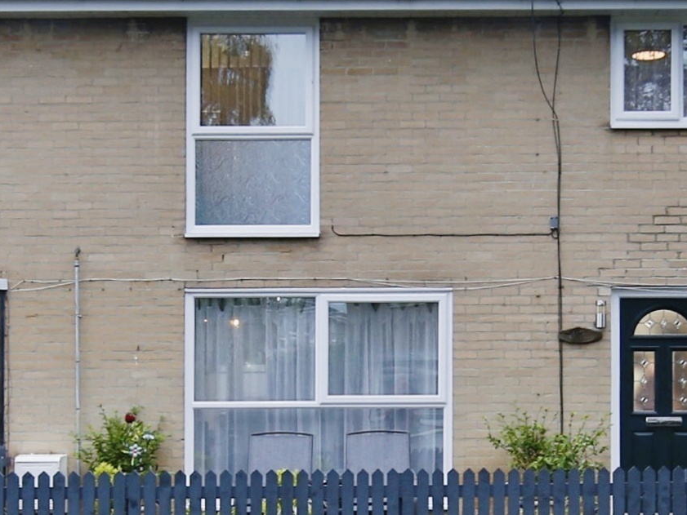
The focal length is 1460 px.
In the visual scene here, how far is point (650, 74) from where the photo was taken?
42.7ft

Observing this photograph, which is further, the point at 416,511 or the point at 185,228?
the point at 185,228

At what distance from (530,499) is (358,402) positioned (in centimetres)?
331

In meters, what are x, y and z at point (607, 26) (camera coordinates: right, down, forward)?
(2.38, -2.09, 12.99)

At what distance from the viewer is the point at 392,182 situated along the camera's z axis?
1311cm

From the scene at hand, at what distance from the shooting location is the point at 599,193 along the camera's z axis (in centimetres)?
1292

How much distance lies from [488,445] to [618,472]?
2970 millimetres

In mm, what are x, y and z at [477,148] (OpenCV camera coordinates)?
(1206, -980, 13072)

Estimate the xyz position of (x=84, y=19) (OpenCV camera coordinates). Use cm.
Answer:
(-232, -215, 1339)

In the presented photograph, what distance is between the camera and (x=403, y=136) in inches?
517

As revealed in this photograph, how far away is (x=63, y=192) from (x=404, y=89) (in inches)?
126

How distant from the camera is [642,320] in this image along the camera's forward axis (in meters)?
13.0

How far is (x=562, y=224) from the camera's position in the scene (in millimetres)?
12929

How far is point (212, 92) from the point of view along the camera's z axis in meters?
13.3

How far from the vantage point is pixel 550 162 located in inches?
511

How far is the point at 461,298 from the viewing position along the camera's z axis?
1300 cm

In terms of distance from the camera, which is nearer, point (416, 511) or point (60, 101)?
point (416, 511)

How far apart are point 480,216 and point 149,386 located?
10.9 feet

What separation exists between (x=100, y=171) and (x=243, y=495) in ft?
13.9

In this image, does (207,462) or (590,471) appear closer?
(590,471)

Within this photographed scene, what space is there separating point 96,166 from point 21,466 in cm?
272
